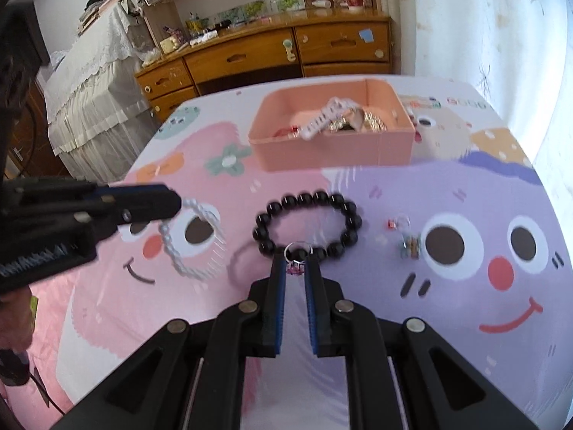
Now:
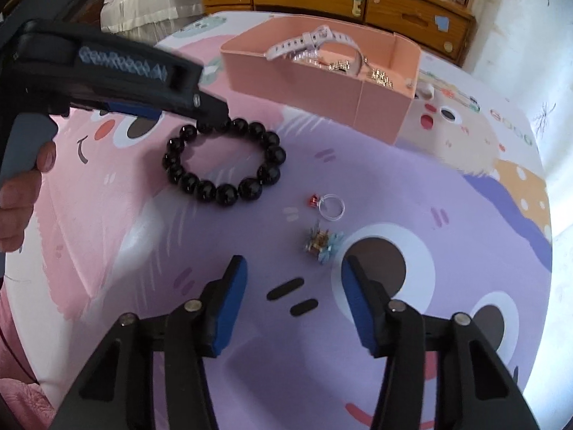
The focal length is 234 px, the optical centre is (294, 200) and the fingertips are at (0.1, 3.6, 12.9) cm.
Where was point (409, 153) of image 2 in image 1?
[421, 165]
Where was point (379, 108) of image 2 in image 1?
[394, 146]
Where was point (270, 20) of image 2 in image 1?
[264, 100]
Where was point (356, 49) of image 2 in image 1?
[358, 107]
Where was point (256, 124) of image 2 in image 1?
[319, 193]
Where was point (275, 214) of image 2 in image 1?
[373, 244]
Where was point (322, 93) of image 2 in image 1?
[352, 150]
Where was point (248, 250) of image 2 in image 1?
[372, 275]
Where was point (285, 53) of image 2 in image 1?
[318, 131]
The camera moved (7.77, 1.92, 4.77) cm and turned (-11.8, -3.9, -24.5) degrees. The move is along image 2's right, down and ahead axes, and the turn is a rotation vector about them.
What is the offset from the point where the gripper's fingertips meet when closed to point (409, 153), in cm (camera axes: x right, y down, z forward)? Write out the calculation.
Same point in image 1: (421, 165)
Lens distortion: too large to triangulate
Depth by eye ≈ 16.7 cm
Right of the camera ≈ 9.1 cm
Down from the camera ≈ -3.7 cm
From the fingertips = (right, down, depth) - fingertips = (9.1, -3.7, 16.7) - (0.1, 3.6, 12.9) = (9.0, -7.3, 3.8) cm
Between the fingers? no
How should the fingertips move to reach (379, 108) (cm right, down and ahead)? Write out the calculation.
Same point in image 1: (394, 146)
Lens distortion: too large to triangulate
Depth by eye ≈ 14.9 cm
Right of the camera ≈ 6.1 cm
Down from the camera ≈ -6.5 cm
From the fingertips = (right, down, depth) - fingertips = (6.1, -6.5, 14.9) - (0.1, 3.6, 12.9) = (6.0, -10.1, 2.0) cm
Between the fingers? no
